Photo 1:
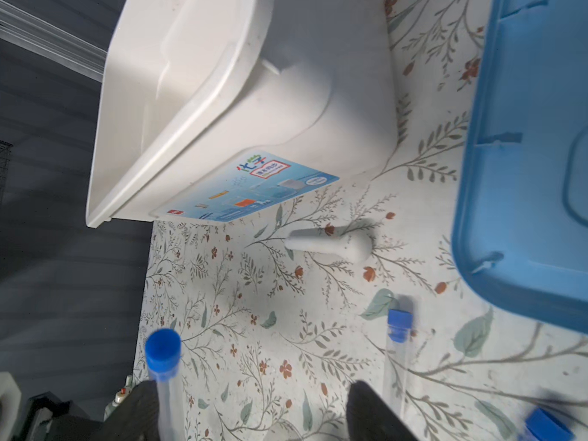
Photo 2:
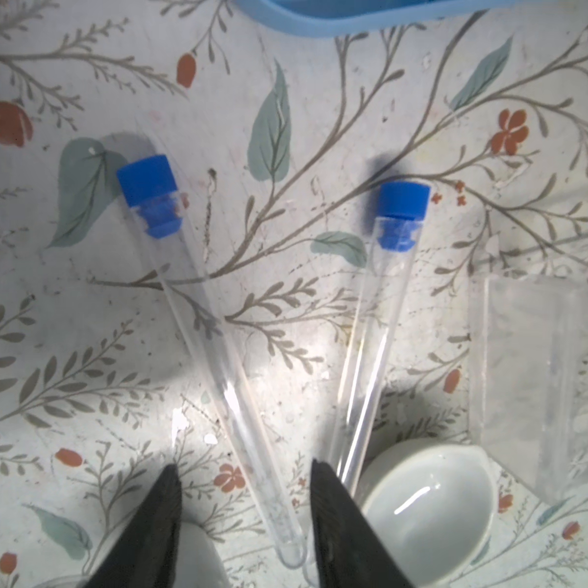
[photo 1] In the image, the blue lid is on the left.
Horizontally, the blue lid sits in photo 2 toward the right.
